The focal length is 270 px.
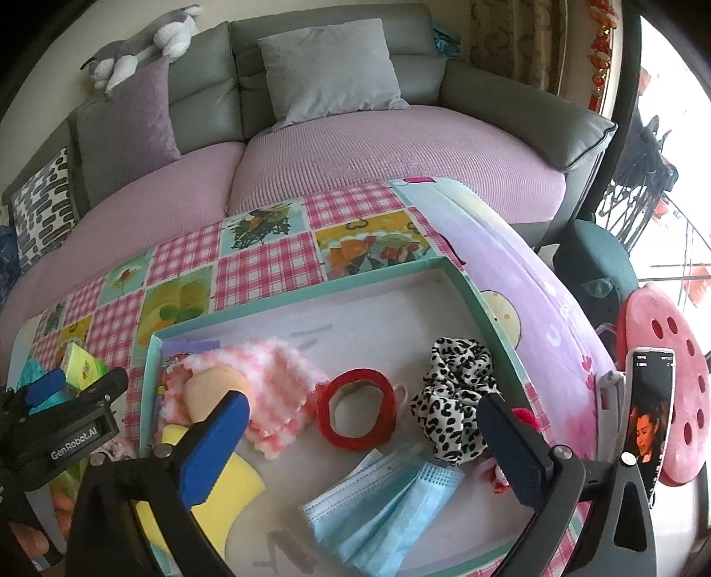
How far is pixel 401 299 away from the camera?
9.36 inches

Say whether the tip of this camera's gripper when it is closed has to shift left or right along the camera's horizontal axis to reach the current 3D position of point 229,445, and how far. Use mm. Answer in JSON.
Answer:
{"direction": "left", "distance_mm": 51}

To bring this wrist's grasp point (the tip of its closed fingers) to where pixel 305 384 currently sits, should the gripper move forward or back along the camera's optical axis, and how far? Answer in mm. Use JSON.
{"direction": "forward", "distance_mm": 50}

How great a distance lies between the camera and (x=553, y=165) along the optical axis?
485 millimetres

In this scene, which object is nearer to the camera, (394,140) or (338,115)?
(394,140)

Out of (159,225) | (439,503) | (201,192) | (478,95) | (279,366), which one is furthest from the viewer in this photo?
(478,95)

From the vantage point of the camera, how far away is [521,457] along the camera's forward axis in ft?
0.220

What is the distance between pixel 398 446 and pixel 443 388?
0.048 m

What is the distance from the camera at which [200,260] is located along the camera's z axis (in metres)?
0.304

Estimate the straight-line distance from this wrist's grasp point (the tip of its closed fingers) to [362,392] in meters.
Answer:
0.067

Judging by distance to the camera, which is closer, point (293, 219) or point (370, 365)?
point (370, 365)

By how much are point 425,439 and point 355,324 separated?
0.109m

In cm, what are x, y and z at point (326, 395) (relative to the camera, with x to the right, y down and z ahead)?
(-2.3, 5.5, 17.9)

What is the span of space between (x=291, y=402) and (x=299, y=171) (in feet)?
1.327

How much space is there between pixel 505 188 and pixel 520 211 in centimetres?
8.8

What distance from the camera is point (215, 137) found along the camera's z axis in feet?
2.187

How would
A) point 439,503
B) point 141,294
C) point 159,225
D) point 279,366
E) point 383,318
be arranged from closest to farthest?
point 439,503
point 279,366
point 383,318
point 141,294
point 159,225

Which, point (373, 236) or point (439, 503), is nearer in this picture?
point (439, 503)

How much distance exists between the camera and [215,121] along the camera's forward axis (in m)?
0.633

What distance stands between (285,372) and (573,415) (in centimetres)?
23.8

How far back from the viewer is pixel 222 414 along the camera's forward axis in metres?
0.088

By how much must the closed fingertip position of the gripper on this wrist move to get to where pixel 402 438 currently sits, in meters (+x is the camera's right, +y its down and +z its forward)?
(0.027, 0.046, 0.038)

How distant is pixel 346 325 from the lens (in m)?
0.228

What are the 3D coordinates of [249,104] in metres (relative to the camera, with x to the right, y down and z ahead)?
(-0.357, -0.676, 0.637)

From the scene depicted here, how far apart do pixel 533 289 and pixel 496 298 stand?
0.051 meters

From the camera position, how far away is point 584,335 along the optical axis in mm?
212

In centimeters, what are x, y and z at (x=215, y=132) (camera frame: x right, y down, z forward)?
(-47.5, -59.4, 65.5)
